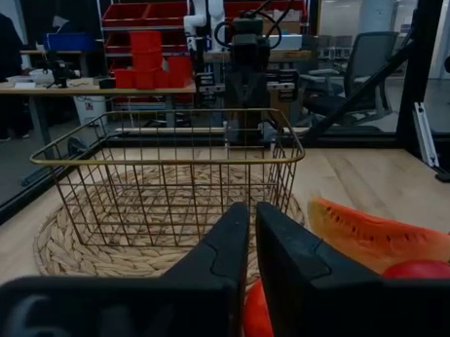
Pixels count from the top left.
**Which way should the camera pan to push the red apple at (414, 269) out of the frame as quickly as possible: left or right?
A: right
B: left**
B

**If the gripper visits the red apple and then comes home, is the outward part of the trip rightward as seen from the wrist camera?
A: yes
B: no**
A

